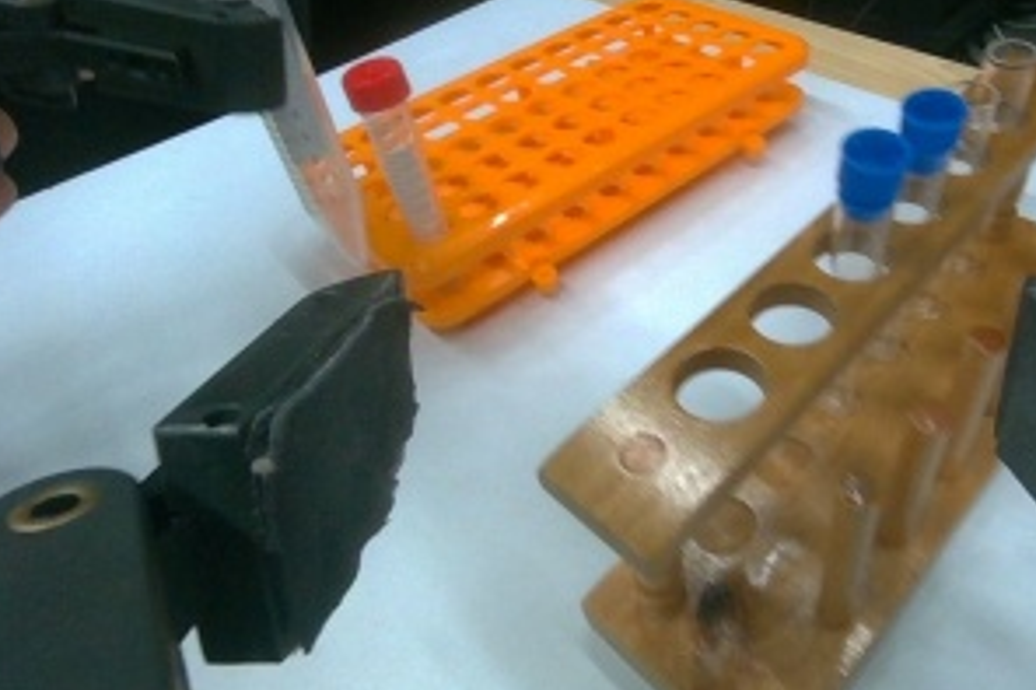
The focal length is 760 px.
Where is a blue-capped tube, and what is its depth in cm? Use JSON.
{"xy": [873, 148], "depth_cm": 18.3}
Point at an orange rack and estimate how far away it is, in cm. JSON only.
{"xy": [572, 131], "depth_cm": 35.1}
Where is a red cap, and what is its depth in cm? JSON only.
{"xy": [376, 82], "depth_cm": 24.8}
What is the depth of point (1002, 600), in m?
0.220
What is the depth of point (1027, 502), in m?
0.241
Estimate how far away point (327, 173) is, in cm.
20.0
